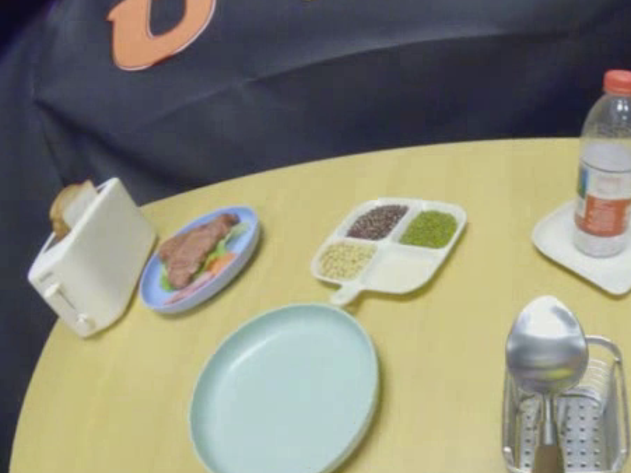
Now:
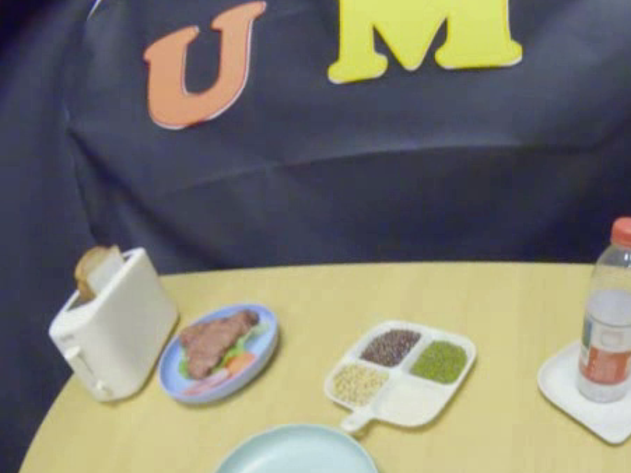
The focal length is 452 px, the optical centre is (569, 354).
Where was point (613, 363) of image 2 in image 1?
[611, 212]
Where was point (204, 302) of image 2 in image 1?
[182, 217]
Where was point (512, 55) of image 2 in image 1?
out of view
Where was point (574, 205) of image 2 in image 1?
[557, 86]
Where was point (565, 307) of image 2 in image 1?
[556, 173]
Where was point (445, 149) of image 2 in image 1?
[423, 41]
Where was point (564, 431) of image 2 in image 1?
[564, 288]
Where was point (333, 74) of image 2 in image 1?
out of view
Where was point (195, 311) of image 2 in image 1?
[173, 226]
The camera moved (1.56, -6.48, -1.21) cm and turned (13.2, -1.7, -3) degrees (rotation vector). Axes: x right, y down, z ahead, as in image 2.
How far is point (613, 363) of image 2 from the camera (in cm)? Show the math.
Same point in image 1: (611, 212)
Lens distortion: too large to triangulate
Depth by eye ≈ 45.5 cm
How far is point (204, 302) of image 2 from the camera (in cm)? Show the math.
Same point in image 1: (182, 217)
Lens distortion: too large to triangulate
Depth by eye ≈ 63.0 cm
